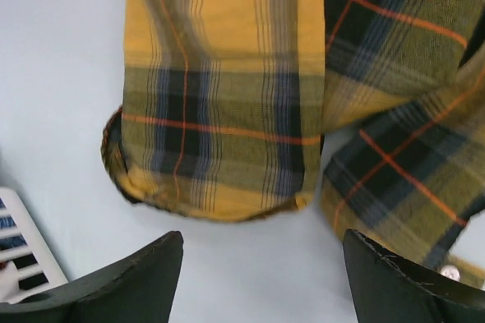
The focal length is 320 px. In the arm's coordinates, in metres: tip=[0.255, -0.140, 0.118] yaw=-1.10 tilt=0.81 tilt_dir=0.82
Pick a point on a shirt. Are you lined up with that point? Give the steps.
Shirt: at (238, 85)
Spot straight below the gripper: (311, 202)
Gap right in the image ≈ -0.036 m
Gap up in the image ≈ 0.081 m
Image right, in the arm's axes = (cos(yaw), sin(yaw)) = (cos(-1.10), sin(-1.10)) = (0.454, -0.891)
Image up, in the arm's axes = (-sin(yaw), cos(yaw)) = (0.891, 0.454)
Move = gap right × image right + gap up × image up = -0.036 × (0.454, -0.891) + 0.081 × (0.891, 0.454) = (0.056, 0.069) m
New position = tip + move = (0.255, -0.140) + (0.056, 0.069) = (0.311, -0.071) m
Distance to move = √(0.056² + 0.069²) = 0.089 m
Lined up (within 0.02 m)? 0.089 ≥ 0.02, so no
